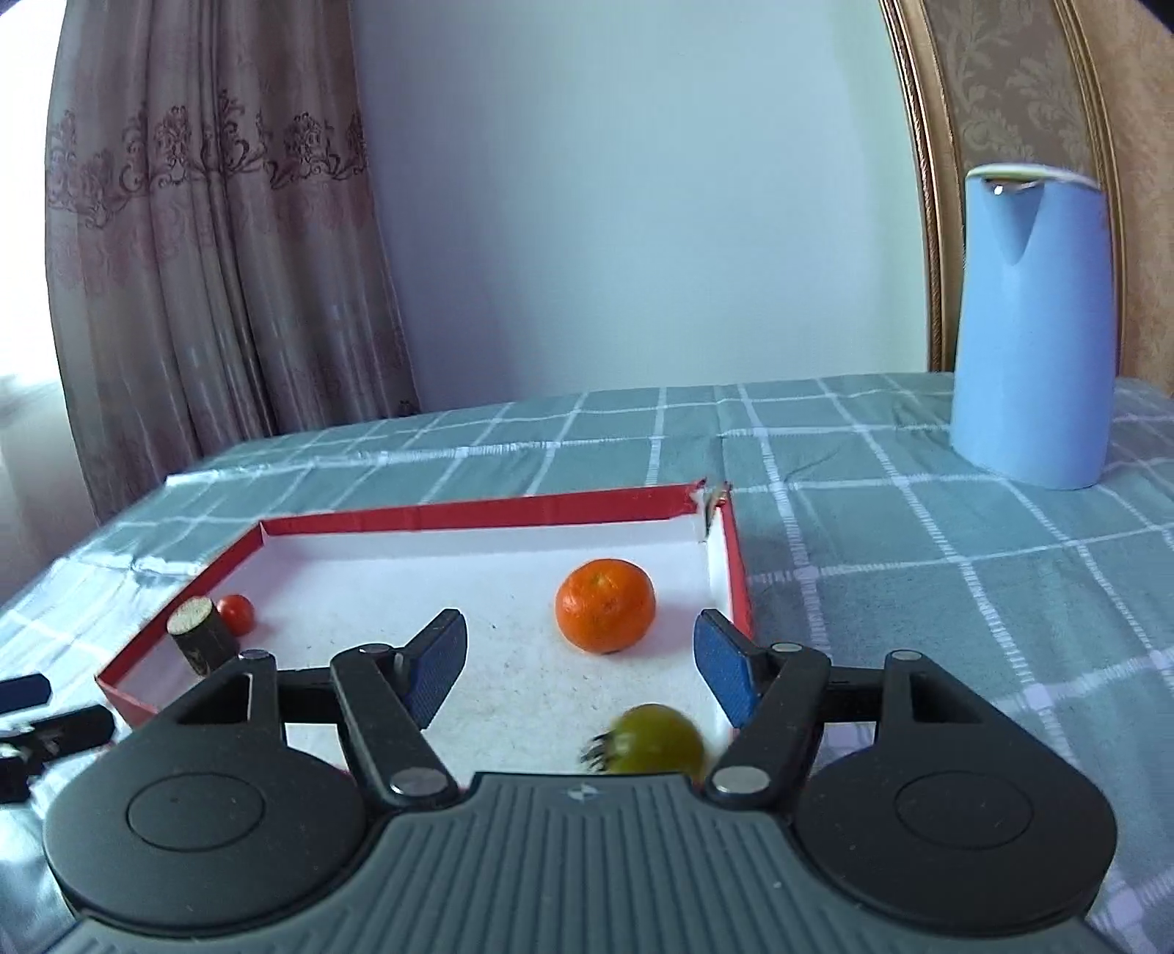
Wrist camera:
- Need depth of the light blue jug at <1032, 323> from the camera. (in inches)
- 10.7 inches.
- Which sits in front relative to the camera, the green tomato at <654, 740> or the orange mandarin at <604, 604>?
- The green tomato.
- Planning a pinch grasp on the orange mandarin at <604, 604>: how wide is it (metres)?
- 0.045 metres.
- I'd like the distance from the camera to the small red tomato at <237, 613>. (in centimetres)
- 27.8 centimetres.
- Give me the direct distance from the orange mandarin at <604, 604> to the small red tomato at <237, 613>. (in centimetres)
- 22.5 centimetres.
